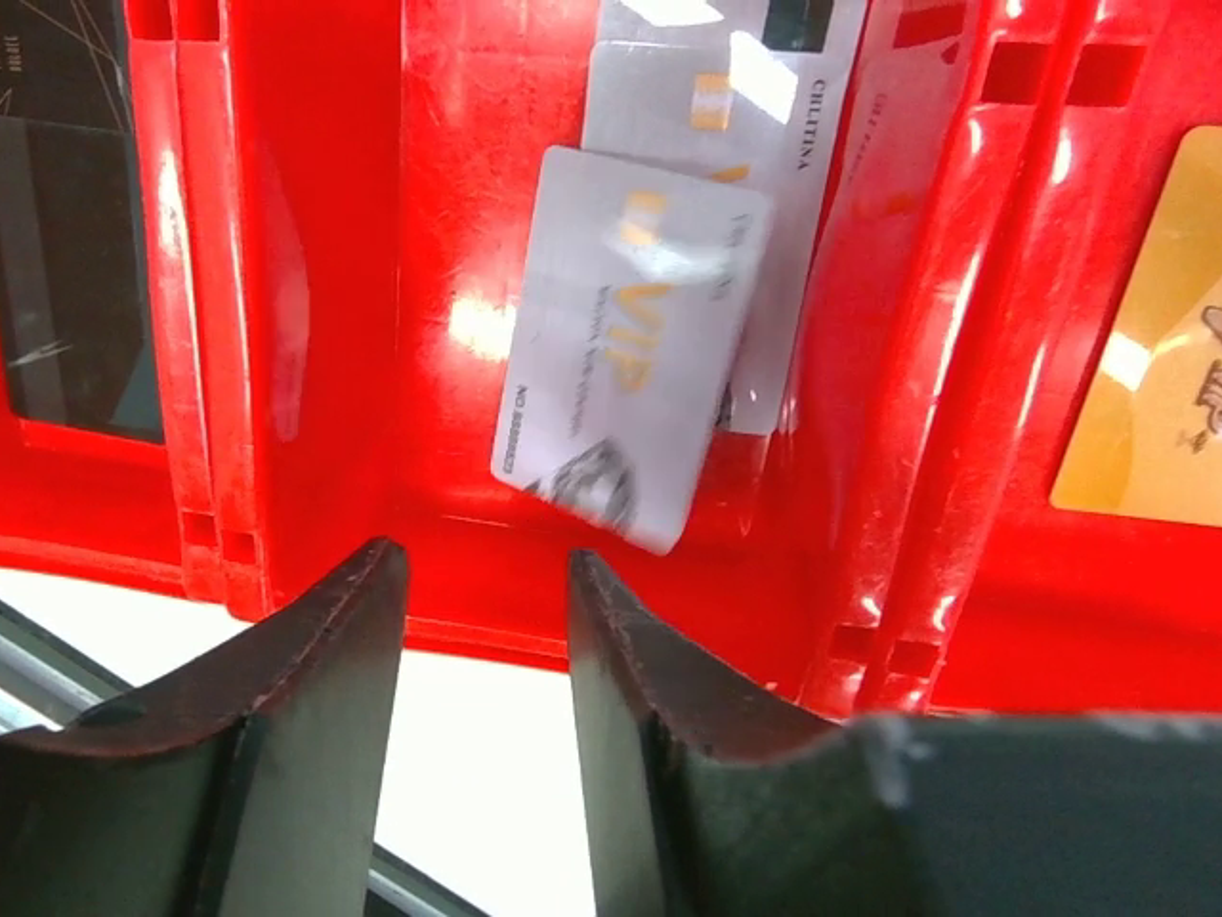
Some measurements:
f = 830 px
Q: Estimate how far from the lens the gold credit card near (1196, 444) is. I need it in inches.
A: 7.4 in
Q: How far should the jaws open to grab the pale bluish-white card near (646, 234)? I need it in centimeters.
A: 5.3 cm
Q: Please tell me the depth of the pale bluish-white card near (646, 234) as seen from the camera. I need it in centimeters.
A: 19.5 cm
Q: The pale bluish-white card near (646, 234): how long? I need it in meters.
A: 0.090 m
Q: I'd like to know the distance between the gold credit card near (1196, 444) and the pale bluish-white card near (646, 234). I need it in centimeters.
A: 13.5 cm
